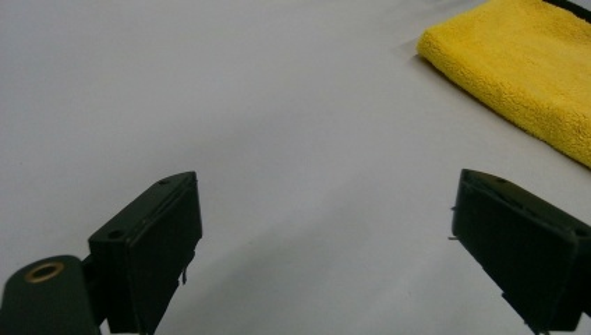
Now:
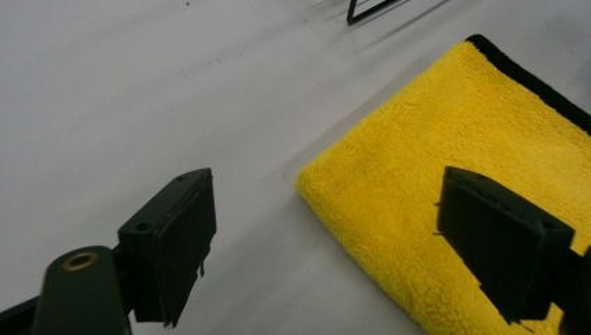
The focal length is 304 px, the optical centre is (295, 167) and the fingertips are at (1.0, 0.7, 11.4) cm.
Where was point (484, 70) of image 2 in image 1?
[531, 2]
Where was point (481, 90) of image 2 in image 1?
[530, 13]
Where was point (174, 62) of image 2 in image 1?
out of view
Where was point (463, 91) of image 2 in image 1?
[517, 13]
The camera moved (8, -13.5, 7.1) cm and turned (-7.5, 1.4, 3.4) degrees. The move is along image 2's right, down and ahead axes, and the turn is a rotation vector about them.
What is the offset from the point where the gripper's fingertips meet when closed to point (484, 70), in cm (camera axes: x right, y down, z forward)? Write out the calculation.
Same point in image 1: (531, 2)
Lens distortion: small
Corrected for the turn = (531, 2) rotated by (7.5, -1.4, -3.4) degrees = (527, -65)
Parallax in y = -65 - 70 = -135 px
Pixels from centre = -65 - 167 = -232 px
Depth = (focal length · move down - pixels from centre · move ahead) / parallax = (304 · (-13.5) - (-232) · 7.1) / (-135) = (-4104 - (-1647.2)) / (-135) = -2456.8 / (-135) = 18.2 cm
Right of the camera ≈ 11.5 cm
Down from the camera ≈ -5.9 cm
Offset = (right, down, depth) - fingertips = (11.5, -5.9, 18.2) - (1.0, 0.7, 11.4) = (10.5, -6.6, 6.8) cm
Would closing now pinch that exact spot? no
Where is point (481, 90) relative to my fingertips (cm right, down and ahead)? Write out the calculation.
Same point in image 1: (530, 13)
Lens distortion: small
Corrected for the turn = (530, 13) rotated by (7.5, -1.4, -3.4) degrees = (526, -52)
Parallax in y = -52 - 90 = -142 px
Pixels from centre = -52 - 167 = -219 px
Depth = (focal length · move down - pixels from centre · move ahead) / parallax = (304 · (-13.5) - (-219) · 7.1) / (-142) = (-4104 - (-1554.9)) / (-142) = -2549.1 / (-142) = 18.0 cm
Right of the camera ≈ 11.1 cm
Down from the camera ≈ -4.7 cm
Offset = (right, down, depth) - fingertips = (11.1, -4.7, 18.0) - (1.0, 0.7, 11.4) = (10.1, -5.4, 6.6) cm
Would closing now pinch that exact spot? no
